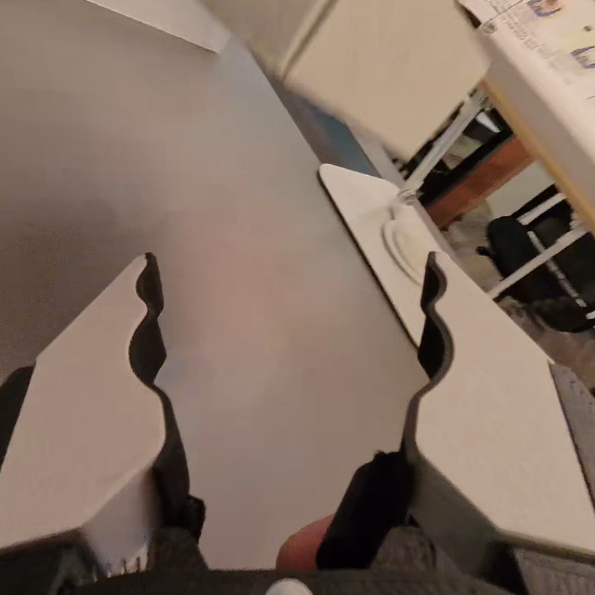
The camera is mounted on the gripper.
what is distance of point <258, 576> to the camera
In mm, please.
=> 53
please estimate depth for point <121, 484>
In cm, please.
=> 6.6
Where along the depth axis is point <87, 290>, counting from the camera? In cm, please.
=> 21.2
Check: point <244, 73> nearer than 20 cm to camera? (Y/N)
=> N
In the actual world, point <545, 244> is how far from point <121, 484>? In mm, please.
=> 2306
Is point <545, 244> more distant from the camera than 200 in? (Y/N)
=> N
